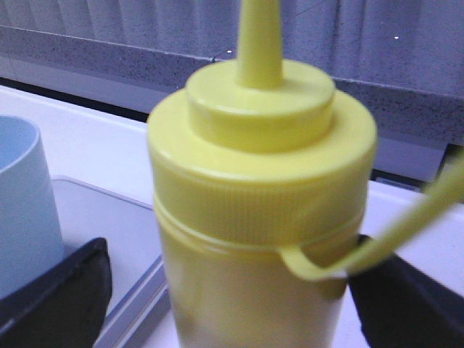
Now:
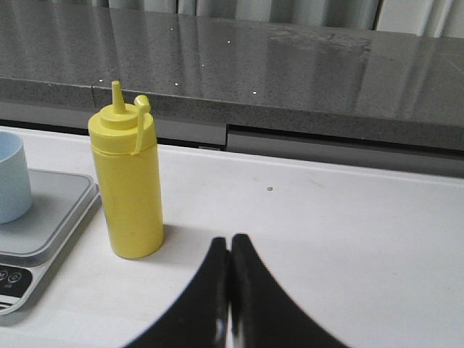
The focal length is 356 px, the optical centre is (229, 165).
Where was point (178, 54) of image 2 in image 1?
[352, 23]
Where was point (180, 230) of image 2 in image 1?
out of view
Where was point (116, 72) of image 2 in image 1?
hidden
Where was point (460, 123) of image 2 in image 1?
out of view
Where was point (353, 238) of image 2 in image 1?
out of view
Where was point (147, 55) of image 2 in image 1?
[303, 23]
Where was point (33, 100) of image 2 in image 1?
[134, 76]
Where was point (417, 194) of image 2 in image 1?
out of view
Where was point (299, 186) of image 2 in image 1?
out of view
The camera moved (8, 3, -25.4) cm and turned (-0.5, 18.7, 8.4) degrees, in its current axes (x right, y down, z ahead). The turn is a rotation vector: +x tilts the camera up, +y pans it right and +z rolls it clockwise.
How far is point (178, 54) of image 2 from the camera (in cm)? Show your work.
In image 1: (352, 23)
Lens distortion: small
With the camera's turn undone = (352, 23) rotated by (0.5, -18.7, -8.4) degrees = (211, 19)
Disparity in y = 19 - 54 = -35 px
Pixels from centre = 19 - 165 = -146 px
Depth = (focal length × move down - pixels from centre × move ahead) / disparity = (356 × 3 - (-146) × (-25.4)) / (-35) = (1068 - 3708.4) / (-35) = -2640.4 / (-35) = 75.4 cm
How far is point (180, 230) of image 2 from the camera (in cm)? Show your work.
In image 1: out of view, so can't triangulate
Estimated depth ≈ 45.2 cm
